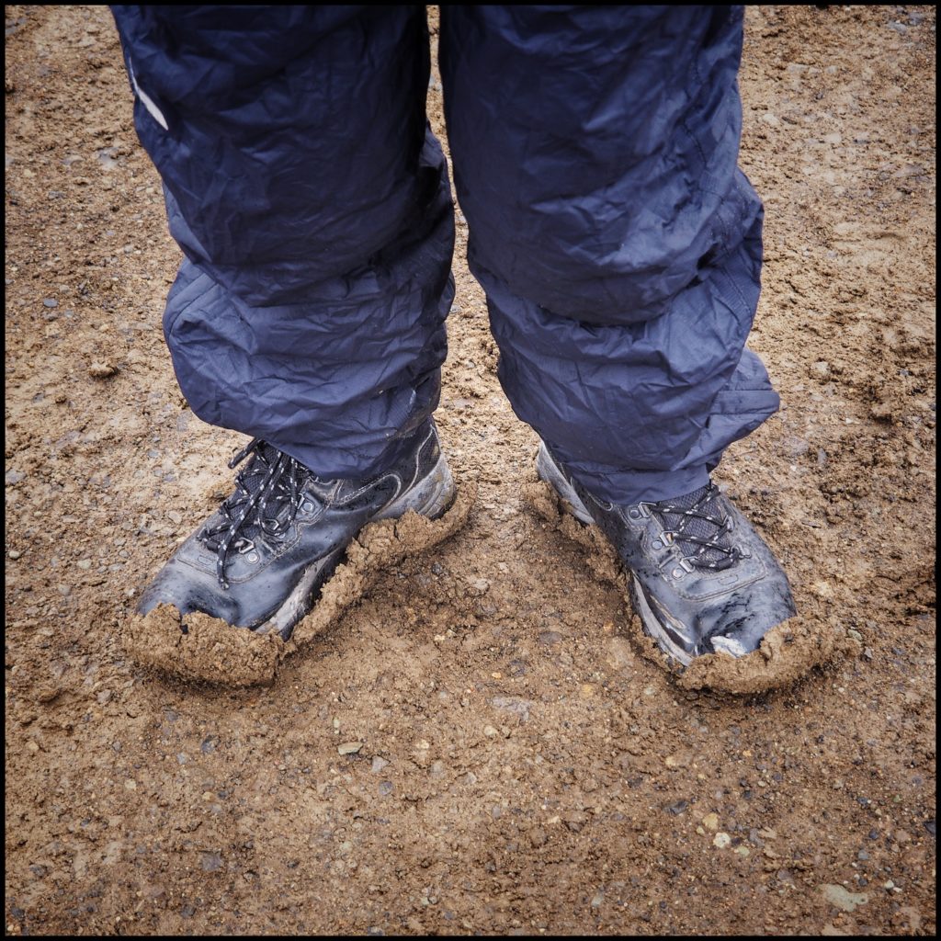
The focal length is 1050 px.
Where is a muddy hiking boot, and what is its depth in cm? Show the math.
Location: (289, 535)
Edge pixels: (141, 614), (442, 456)
Apparent span = sqrt((442 - 141)^2 + (614 - 456)^2) = 340 px
Actual span ≈ 26.9 cm
Distance = focal length * actual span / apparent span = 1050 * 26.9 / 340 = 83.1 cm
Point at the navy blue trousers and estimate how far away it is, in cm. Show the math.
Location: (531, 194)
Edge pixels: (145, 147), (756, 288)
Apparent span = sqrt((756 - 145)^2 + (288 - 147)^2) = 627 px
Actual span ≈ 38.0 cm
Distance = focal length * actual span / apparent span = 1050 * 38.0 / 627 = 63.6 cm
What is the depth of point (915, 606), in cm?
82.3
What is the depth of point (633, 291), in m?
0.639
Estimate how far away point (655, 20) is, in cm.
54.5
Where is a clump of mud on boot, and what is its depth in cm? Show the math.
Location: (269, 651)
Edge pixels: (142, 664), (475, 498)
Apparent span = sqrt((475 - 142)^2 + (664 - 498)^2) = 372 px
Actual span ≈ 28.1 cm
Distance = focal length * actual span / apparent span = 1050 * 28.1 / 372 = 79.3 cm
